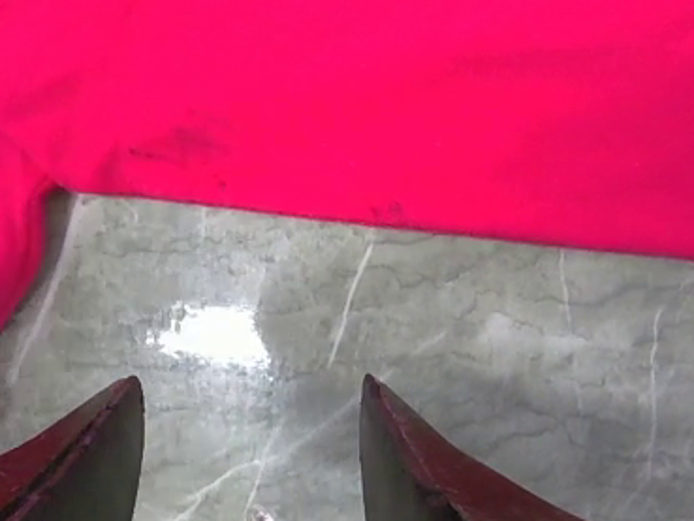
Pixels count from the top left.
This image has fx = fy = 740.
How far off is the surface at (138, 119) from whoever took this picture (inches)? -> That's 7.2 in.
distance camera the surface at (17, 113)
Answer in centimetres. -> It's about 18.7 cm away.
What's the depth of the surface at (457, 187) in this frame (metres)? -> Its depth is about 0.170 m.
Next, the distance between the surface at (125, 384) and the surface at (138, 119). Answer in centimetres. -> 7.4 cm or so.
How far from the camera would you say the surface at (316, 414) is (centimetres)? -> I'd estimate 18.5 cm.
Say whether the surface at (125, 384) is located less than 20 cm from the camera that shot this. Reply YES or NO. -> YES
